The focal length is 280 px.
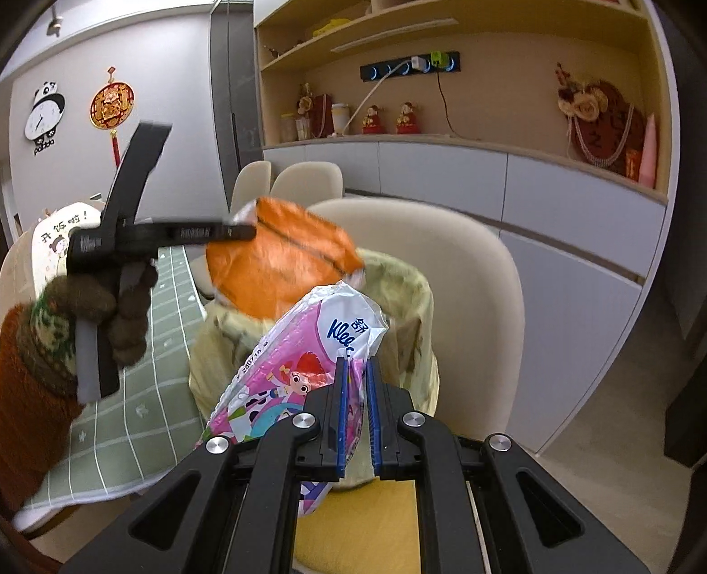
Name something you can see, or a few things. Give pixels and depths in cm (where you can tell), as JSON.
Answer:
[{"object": "pink Kleenex tissue pack wrapper", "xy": [291, 372], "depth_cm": 12.4}, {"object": "orange wrapper", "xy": [282, 264], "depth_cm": 24.0}, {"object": "yellow-lined bin", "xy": [409, 300]}, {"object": "yellow-cushioned beige chair", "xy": [467, 273], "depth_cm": 29.9}]

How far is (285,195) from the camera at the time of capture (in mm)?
976

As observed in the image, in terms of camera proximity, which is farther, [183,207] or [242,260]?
[183,207]

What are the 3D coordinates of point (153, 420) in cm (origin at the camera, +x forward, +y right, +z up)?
(20.6, -20.5, -13.4)

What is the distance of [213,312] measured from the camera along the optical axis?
0.207 metres

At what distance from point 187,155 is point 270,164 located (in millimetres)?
1097

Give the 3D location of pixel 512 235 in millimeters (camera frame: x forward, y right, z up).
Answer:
(610, 397, 131)

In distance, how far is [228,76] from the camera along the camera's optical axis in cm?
132.4

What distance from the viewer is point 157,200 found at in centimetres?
168.7

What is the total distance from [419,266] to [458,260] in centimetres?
4.9

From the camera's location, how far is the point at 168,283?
1.435ft

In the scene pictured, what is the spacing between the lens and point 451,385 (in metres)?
0.323

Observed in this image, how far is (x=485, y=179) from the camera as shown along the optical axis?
60.8cm

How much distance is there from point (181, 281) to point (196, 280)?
0.891m

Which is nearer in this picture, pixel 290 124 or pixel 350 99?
pixel 350 99

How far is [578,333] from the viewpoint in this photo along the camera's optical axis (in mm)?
539

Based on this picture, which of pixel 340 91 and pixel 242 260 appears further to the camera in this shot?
pixel 340 91

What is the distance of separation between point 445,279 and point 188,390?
1.034 ft
